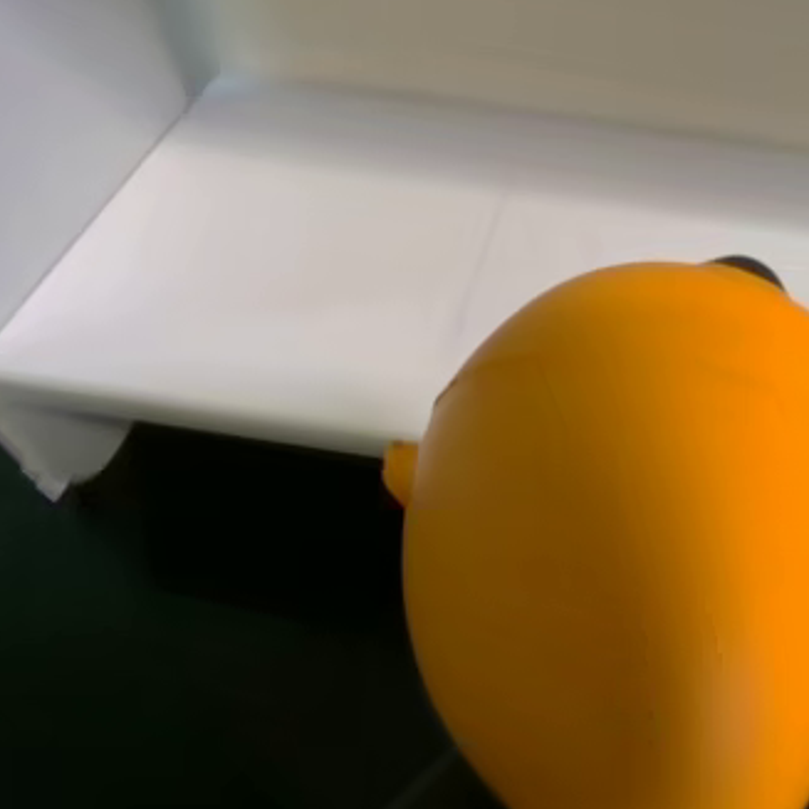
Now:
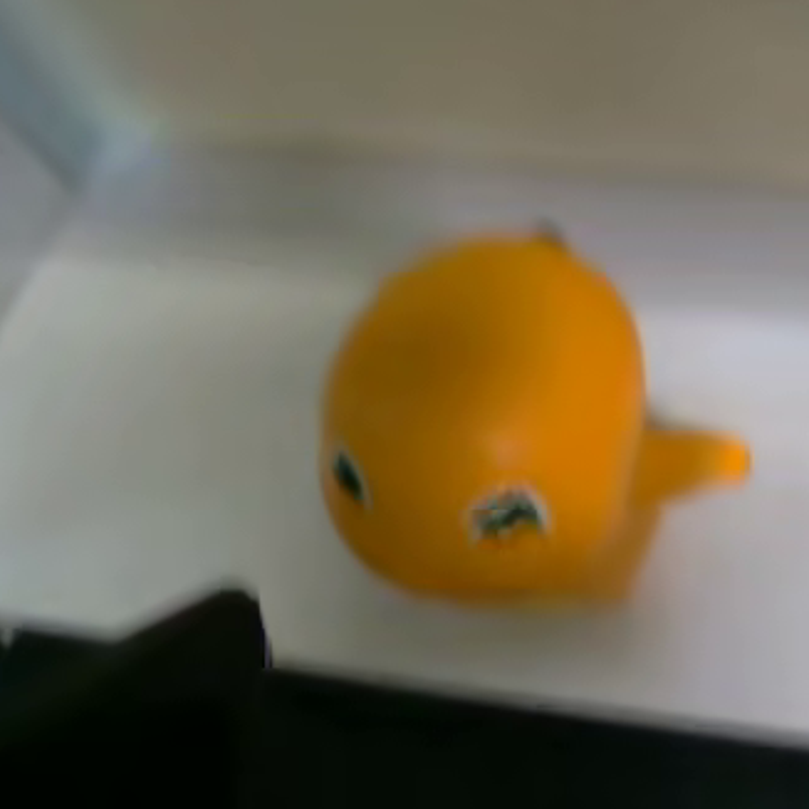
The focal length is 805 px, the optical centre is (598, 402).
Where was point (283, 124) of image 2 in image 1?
[389, 64]
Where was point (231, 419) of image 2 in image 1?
[339, 265]
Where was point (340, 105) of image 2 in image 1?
[445, 47]
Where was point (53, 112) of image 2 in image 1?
[192, 33]
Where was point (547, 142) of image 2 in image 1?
[614, 93]
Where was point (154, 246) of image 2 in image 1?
[268, 144]
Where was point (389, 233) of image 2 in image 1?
[476, 151]
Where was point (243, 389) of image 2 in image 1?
[350, 246]
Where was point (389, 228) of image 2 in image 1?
[476, 148]
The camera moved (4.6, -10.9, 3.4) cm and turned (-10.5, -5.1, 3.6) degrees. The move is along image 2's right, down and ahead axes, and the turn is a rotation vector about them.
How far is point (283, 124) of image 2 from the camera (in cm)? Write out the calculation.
Match in image 1: (389, 64)
Lens distortion: small
Without the rotation = (389, 64) rotated by (10.5, 5.1, -3.6) degrees = (420, -103)
Shift in y = -103 − 124 = -227 px
Pixels from centre = -103 − 402 = -505 px
Depth = (focal length × move down − pixels from centre × move ahead) / shift = (805 × (-10.9) − (-505) × 3.4) / (-227) = (-8774.5 − (-1717)) / (-227) = -7057.5 / (-227) = 31.1 cm
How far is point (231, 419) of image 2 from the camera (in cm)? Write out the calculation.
Match in image 1: (339, 265)
Lens distortion: small
Without the rotation = (339, 265) rotated by (10.5, 5.1, -3.6) degrees = (393, 127)
Shift in y = 127 − 419 = -292 px
Pixels from centre = 127 − 402 = -275 px
Depth = (focal length × move down − pixels from centre × move ahead) / shift = (805 × (-10.9) − (-275) × 3.4) / (-292) = (-8774.5 − (-935)) / (-292) = -7839.5 / (-292) = 26.8 cm
